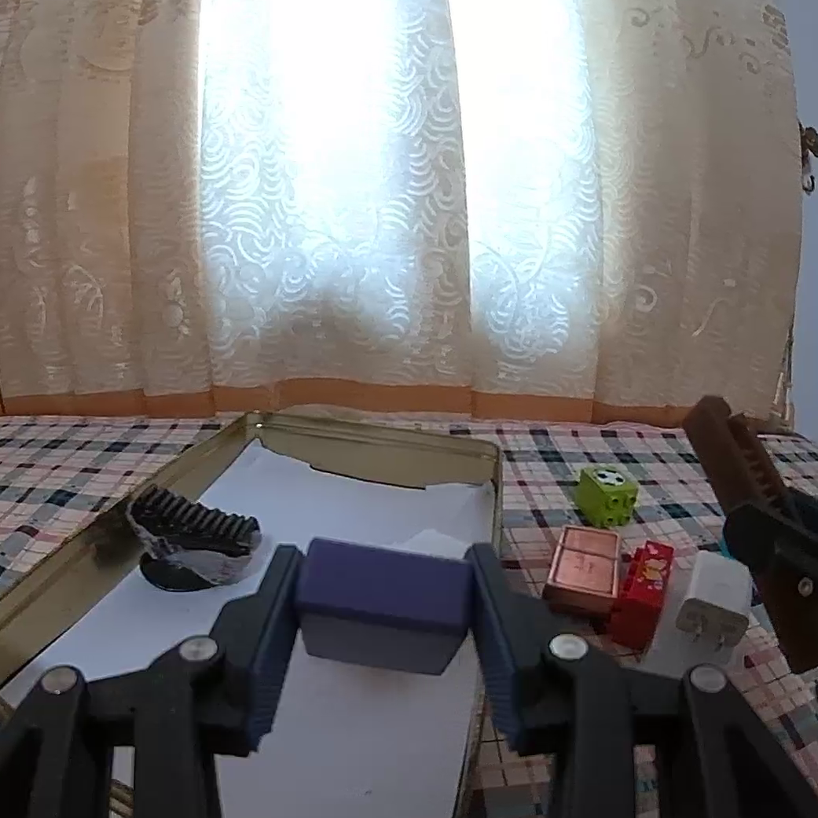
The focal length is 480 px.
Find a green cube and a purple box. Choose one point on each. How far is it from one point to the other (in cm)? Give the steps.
Green cube: pixel (609, 497), depth ≈ 31.3 cm
Purple box: pixel (383, 591), depth ≈ 10.0 cm
Offset in the image plane ≈ 16.1 cm
Depth offset = 31.3 − 10.0 = 21.3 cm
Total distance = √(offset in the image plane² + depth offset²) = √(16.1² + 21.3²) = 26.7 cm
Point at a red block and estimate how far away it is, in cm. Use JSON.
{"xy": [643, 595], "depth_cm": 20.7}
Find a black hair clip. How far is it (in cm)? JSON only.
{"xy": [196, 528], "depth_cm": 22.7}
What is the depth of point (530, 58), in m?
0.351
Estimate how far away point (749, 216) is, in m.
0.403
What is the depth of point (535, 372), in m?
0.495
